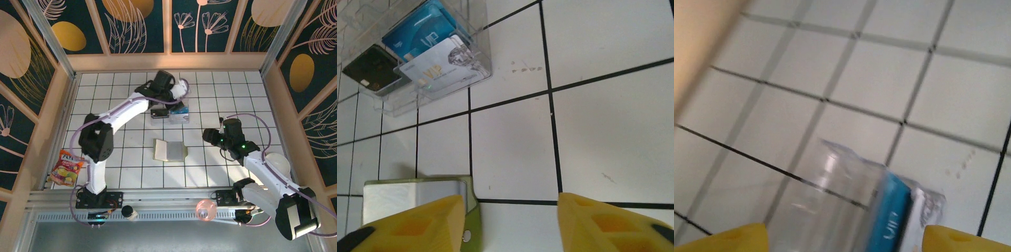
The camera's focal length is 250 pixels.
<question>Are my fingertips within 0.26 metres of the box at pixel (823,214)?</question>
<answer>yep</answer>
